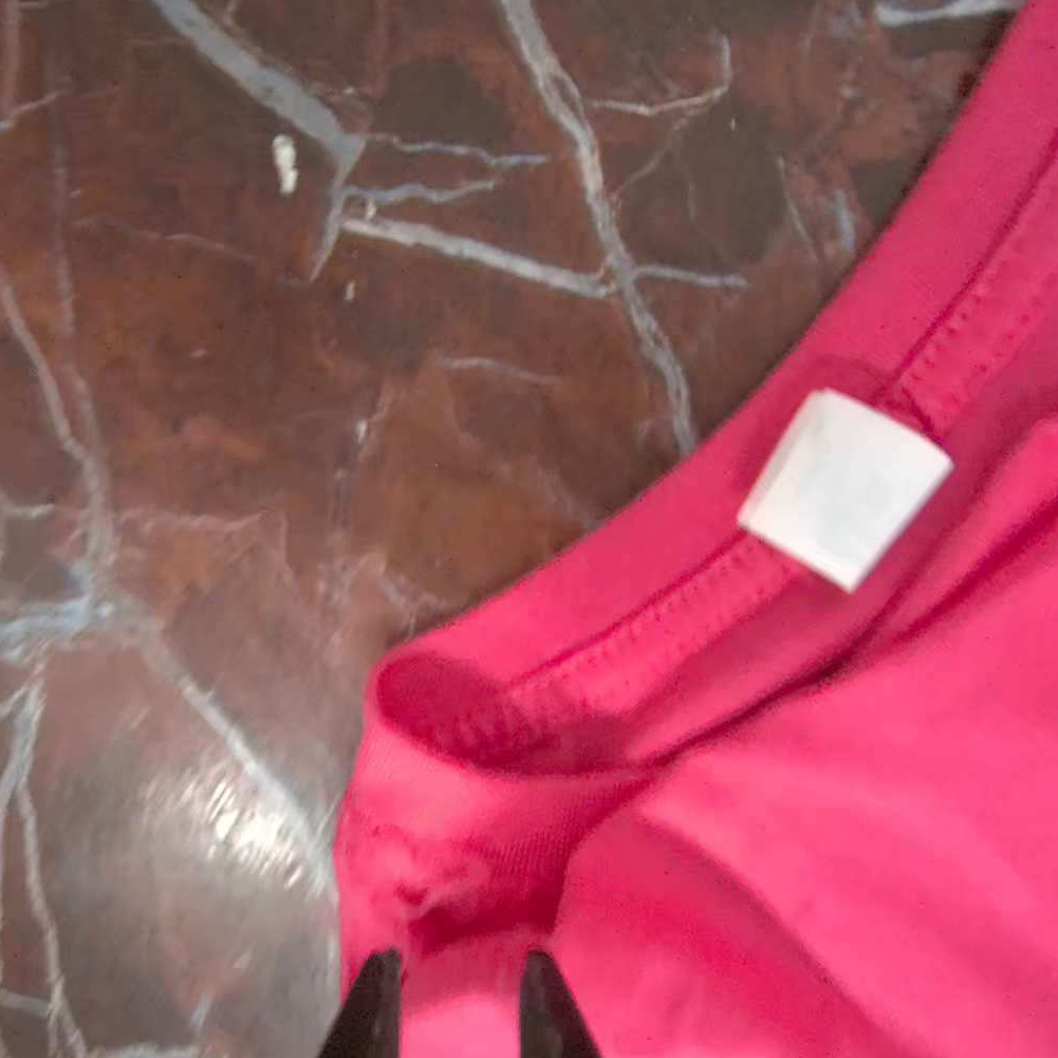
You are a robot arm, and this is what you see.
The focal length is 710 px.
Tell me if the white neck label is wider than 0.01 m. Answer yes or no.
Yes

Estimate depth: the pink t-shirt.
0.127 m

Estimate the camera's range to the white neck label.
0.118 m

